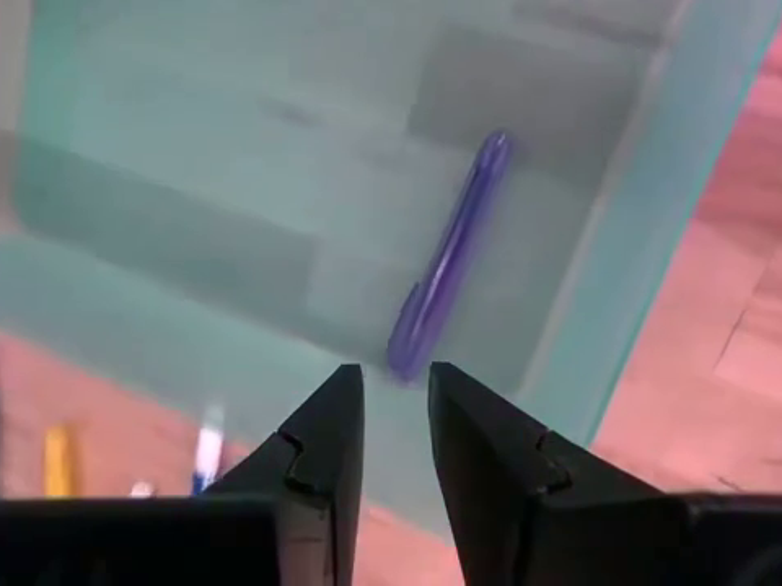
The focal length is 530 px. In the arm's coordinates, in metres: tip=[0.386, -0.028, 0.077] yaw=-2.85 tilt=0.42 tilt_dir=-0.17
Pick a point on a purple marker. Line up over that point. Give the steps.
Purple marker: pixel (435, 290)
Spot straight below the gripper: (467, 308)
Gap right in the image ≈ -0.011 m
Gap up in the image ≈ 0.006 m
Image right, in the arm's axes = (cos(yaw), sin(yaw)) = (cos(-2.85), sin(-2.85)) = (-0.958, -0.287)
Image up, in the arm's axes = (-sin(yaw), cos(yaw)) = (0.287, -0.958)
Move = gap right · image right + gap up · image up = -0.011 · (-0.958, -0.287) + 0.006 · (0.287, -0.958) = (0.012, -0.003) m
New position = tip + move = (0.386, -0.028) + (0.012, -0.003) = (0.398, -0.031) m
Length of the move = √(0.012² + (-0.003)²) = 0.012 m
Lined up already (within 0.02 m)? 0.012 < 0.02, so yes
